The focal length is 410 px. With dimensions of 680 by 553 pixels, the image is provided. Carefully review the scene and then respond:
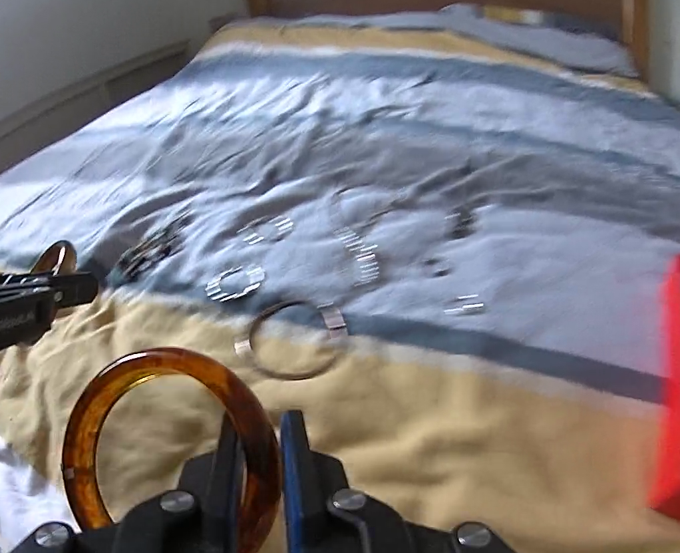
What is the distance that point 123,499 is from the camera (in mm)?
171

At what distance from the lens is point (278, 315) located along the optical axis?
28.6 cm

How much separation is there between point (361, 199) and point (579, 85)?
958mm

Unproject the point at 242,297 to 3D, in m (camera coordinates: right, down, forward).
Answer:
(-0.073, 0.016, 0.300)

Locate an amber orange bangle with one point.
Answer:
(162, 367)

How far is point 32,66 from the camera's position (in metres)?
1.095

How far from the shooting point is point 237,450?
93 mm

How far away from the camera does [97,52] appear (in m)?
1.381

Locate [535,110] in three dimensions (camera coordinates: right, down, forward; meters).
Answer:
(0.384, -0.317, 0.674)

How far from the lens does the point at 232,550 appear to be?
6.3cm

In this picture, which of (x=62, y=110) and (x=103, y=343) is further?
(x=62, y=110)

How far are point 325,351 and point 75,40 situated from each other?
5.906 feet

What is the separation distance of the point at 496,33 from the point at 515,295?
1.361m

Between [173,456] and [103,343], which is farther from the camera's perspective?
[103,343]

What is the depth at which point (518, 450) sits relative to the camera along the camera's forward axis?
0.195 m

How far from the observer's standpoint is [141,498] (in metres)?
0.173

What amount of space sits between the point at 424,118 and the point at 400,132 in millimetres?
82

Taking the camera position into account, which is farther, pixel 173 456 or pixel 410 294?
pixel 410 294
